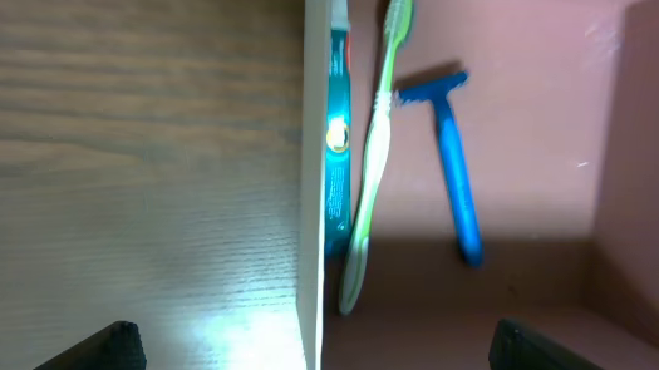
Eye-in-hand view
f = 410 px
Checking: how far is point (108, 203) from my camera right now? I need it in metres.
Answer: 0.221 m.
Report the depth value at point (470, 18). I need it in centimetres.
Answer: 23.7 cm.
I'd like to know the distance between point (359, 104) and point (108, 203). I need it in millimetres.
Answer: 152 mm.
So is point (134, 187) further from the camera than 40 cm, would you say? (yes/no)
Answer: No.
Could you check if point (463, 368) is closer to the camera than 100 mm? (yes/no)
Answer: No.
